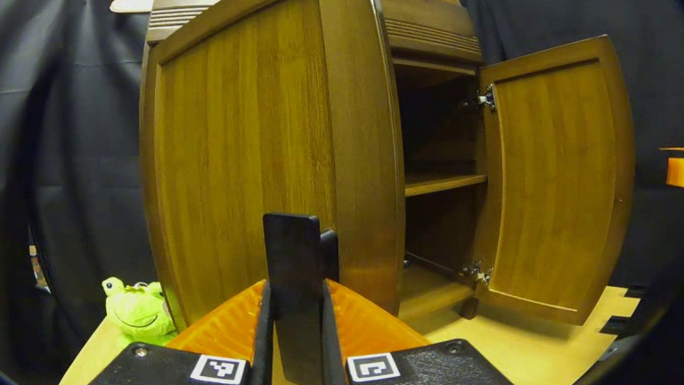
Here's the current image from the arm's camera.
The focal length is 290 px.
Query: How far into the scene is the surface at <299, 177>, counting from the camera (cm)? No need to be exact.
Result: The surface at <299, 177> is at a depth of 17 centimetres.
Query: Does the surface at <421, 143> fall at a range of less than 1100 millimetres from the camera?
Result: Yes
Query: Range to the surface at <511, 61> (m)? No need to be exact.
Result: From the viewpoint of this photo, the surface at <511, 61> is 0.38 metres away.
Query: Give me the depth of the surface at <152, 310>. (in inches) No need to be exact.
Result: From the viewpoint of this photo, the surface at <152, 310> is 14 inches away.
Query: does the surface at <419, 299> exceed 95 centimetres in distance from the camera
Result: No
